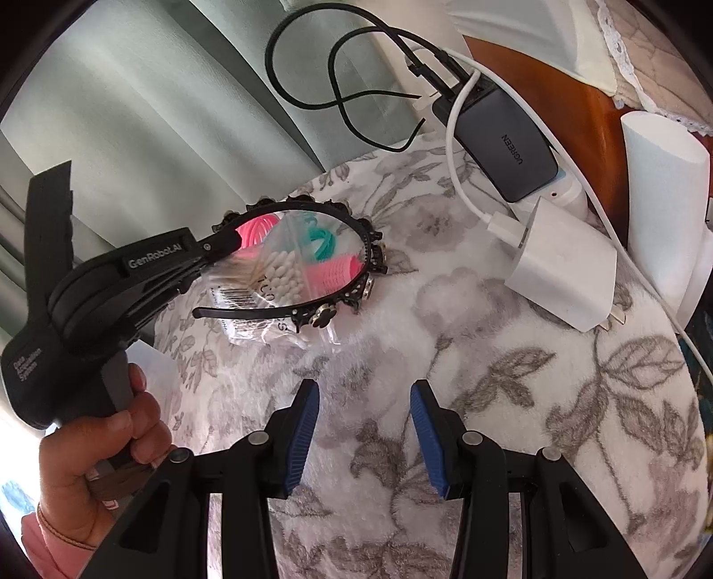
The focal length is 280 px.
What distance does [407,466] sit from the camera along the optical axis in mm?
118

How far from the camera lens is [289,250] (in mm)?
166

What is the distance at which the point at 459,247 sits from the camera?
167 millimetres

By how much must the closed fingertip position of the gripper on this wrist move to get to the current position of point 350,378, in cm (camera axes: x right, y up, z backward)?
(-0.8, -0.3, -3.3)

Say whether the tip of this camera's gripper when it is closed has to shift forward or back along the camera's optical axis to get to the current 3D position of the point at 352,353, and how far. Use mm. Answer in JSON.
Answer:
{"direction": "forward", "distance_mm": 41}

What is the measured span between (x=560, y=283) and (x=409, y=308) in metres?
0.090

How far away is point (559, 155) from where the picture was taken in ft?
0.380

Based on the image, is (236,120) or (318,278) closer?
(318,278)

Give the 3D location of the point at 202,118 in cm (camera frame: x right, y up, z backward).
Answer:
(-16.8, 20.6, -20.0)

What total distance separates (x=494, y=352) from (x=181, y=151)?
394 millimetres

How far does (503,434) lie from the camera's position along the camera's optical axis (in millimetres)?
103

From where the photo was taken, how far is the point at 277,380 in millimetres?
195

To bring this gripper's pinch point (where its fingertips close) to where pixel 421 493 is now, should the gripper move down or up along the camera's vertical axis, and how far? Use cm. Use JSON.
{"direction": "down", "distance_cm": 4.9}

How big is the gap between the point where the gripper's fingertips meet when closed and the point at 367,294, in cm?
6.0

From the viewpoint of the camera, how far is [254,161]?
27.1cm

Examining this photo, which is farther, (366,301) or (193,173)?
(193,173)

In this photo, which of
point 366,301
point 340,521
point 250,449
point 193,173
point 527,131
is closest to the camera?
point 250,449

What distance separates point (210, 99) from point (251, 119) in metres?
0.054

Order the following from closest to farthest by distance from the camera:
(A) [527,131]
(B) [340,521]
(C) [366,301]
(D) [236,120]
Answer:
(A) [527,131], (B) [340,521], (C) [366,301], (D) [236,120]

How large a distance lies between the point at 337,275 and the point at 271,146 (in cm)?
20.9

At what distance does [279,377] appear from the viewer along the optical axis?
0.195 meters

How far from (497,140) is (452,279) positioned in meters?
0.086

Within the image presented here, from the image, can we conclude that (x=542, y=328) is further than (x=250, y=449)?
Yes

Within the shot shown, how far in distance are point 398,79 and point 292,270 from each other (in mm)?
259

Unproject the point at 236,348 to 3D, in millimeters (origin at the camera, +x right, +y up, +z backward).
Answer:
(-120, -35, -246)

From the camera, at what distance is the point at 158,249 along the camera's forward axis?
10.4 cm

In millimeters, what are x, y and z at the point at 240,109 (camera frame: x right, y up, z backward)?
(-125, 211, -207)
